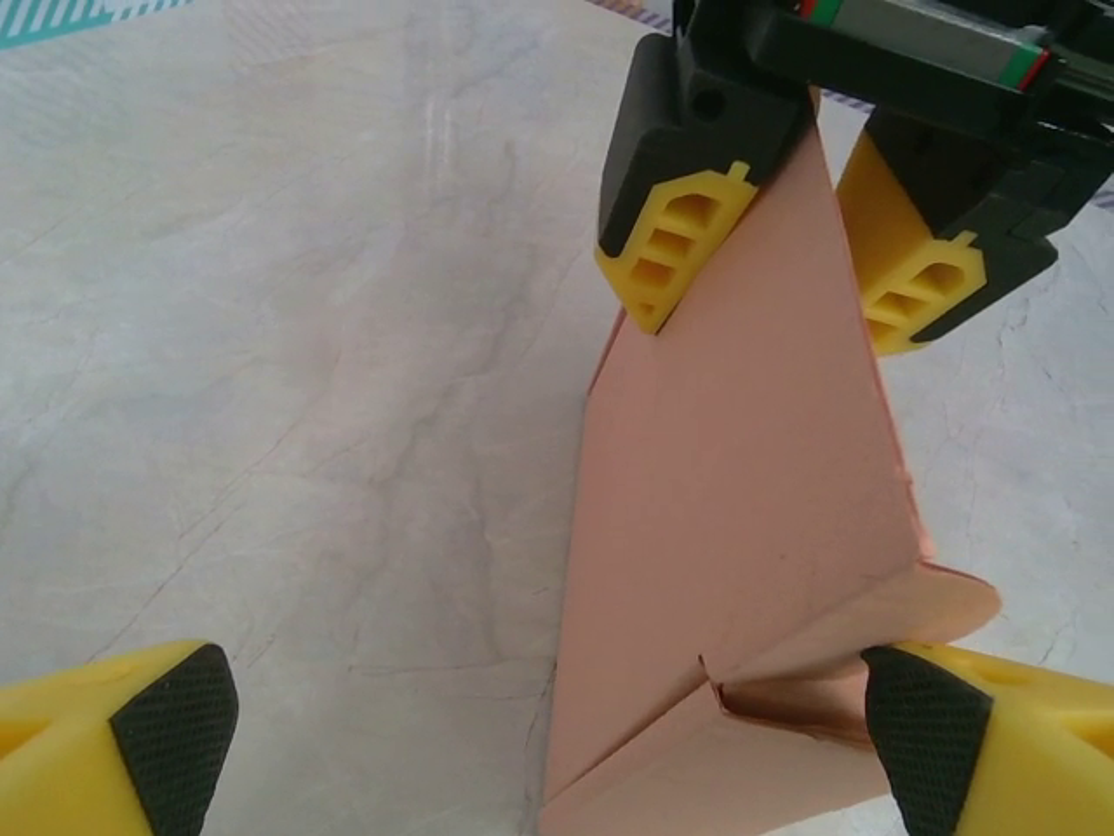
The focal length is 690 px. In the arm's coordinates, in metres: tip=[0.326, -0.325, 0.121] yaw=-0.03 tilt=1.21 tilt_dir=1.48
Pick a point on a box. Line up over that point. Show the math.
Box: at (731, 505)
Going straight down, the gripper lands: below the picture
Error right in the picture ≈ 0.028 m
Error up in the picture ≈ 0.028 m
Picture right, in the arm's axes = (cos(yaw), sin(yaw)) = (cos(-0.03), sin(-0.03)) = (1.000, -0.030)
Picture up, in the arm's axes = (-sin(yaw), cos(yaw)) = (0.030, 1.000)
Move = error right * picture right + error up * picture up = 0.028 * (1.000, -0.030) + 0.028 * (0.030, 1.000) = (0.029, 0.027) m
Goal = tip + move = (0.326, -0.325) + (0.029, 0.027) = (0.355, -0.298) m
Length of the move = sqrt(0.029^2 + 0.027^2) = 0.040 m
Lined up already (within 0.02 m)? 0.040 >= 0.02, so no
